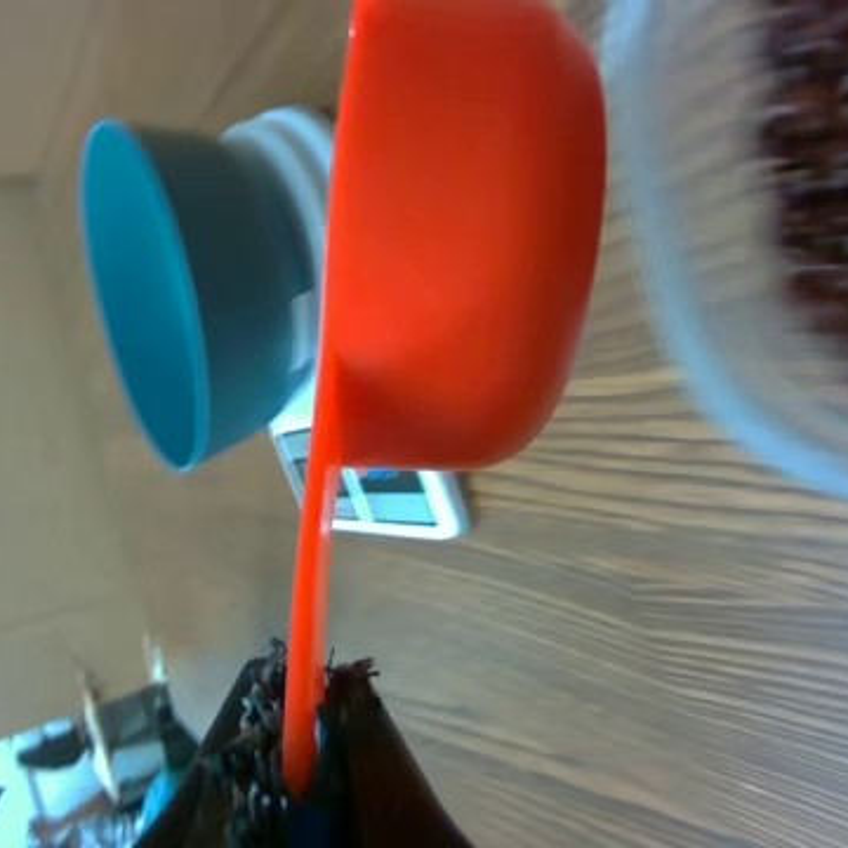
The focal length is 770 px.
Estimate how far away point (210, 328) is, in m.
0.30
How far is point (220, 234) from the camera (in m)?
0.30
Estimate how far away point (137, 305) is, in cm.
44.0
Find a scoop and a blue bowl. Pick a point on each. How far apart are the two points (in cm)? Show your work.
Scoop: at (467, 187), depth ≈ 9.0 cm
Blue bowl: at (201, 272), depth ≈ 29.6 cm
Difference across the image ≈ 7.1 cm
Depth difference = 29.6 − 9.0 = 20.6 cm
Distance = √(difference across the image² + depth difference²) = √(7.1² + 20.6²) = 21.8 cm
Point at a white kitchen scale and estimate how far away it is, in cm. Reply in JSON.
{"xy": [401, 505], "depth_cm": 36.8}
